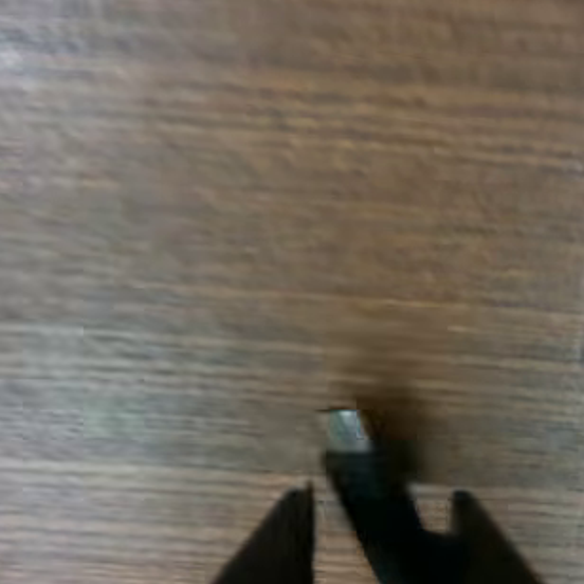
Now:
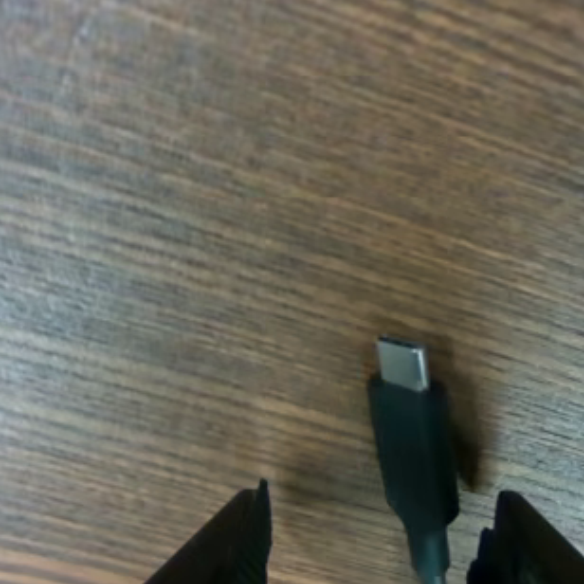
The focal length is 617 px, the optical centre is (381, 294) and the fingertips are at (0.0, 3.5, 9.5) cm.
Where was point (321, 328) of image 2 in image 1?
[284, 403]
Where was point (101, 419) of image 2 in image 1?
[123, 522]
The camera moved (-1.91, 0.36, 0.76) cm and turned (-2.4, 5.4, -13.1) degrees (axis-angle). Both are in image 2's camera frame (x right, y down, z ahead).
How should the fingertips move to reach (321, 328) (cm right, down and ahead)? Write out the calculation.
Match in image 1: (284, 403)
Lens distortion: small
Corrected for the turn = (284, 403) rotated by (2.4, -5.4, 13.1) degrees = (205, 347)
Parallax in x = 205 − 321 = -116 px
Pixels from centre = 205 − 381 = -176 px
Depth = (focal length × move right − pixels from centre × move ahead) / parallax = (617 × (-1.91) − (-176) × 0.76) / (-116) = (-1178.47 − (-133.76)) / (-116) = -1044.71 / (-116) = 9.0 cm
Right of the camera = (x − centre x) × depth / focal length = (321 − 381) × 9.0 / 617 = -0.9 cm
Down from the camera = (y − centre y) × depth / focal length = (328 − 294) × 9.0 / 617 = 0.5 cm
Offset = (right, down, depth) − fingertips = (-0.9, 0.5, 9.0) − (0.0, 3.5, 9.5) = (-0.9, -3.0, -0.5) cm
Between the fingers? no
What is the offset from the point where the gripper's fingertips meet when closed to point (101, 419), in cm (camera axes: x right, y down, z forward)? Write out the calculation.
Match in image 1: (123, 522)
Lens distortion: small
Corrected for the turn = (123, 522) rotated by (2.4, -5.4, 13.1) degrees = (11, 431)
Parallax in x = 11 − 101 = -90 px
Pixels from centre = 11 − 381 = -370 px
Depth = (focal length × move right − pixels from centre × move ahead) / parallax = (617 × (-1.91) − (-370) × 0.76) / (-90) = (-1178.47 − (-281.2)) / (-90) = -897.27 / (-90) = 10.0 cm
Right of the camera = (x − centre x) × depth / focal length = (101 − 381) × 10.0 / 617 = -4.5 cm
Down from the camera = (y − centre y) × depth / focal length = (419 − 294) × 10.0 / 617 = 2.0 cm
Offset = (right, down, depth) − fingertips = (-4.5, 2.0, 10.0) − (0.0, 3.5, 9.5) = (-4.5, -1.5, 0.5) cm
Between the fingers? maybe
